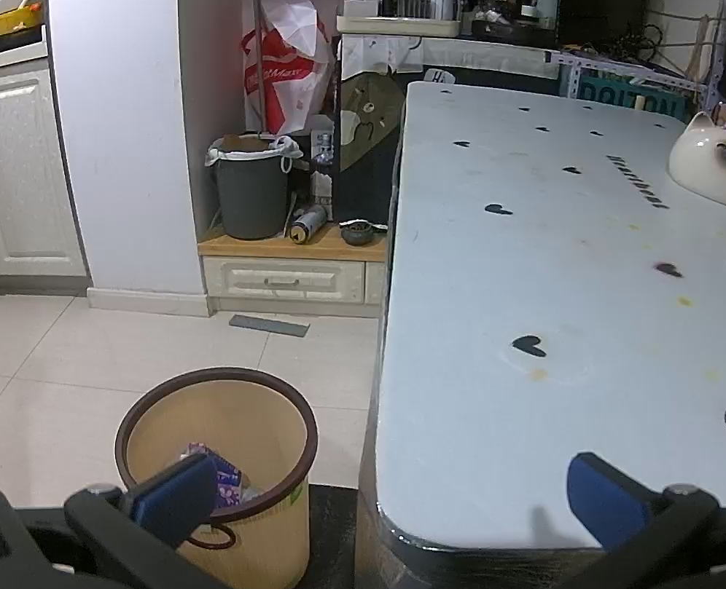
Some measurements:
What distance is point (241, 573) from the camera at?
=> about 60.2 centimetres
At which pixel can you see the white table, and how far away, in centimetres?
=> (641, 293), 43.8 centimetres
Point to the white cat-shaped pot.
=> (722, 169)
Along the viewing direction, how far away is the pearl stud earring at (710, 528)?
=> I'd need a view that shows the pearl stud earring, and this one doesn't.
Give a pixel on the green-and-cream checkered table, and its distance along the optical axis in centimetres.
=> The camera can't see the green-and-cream checkered table from here.
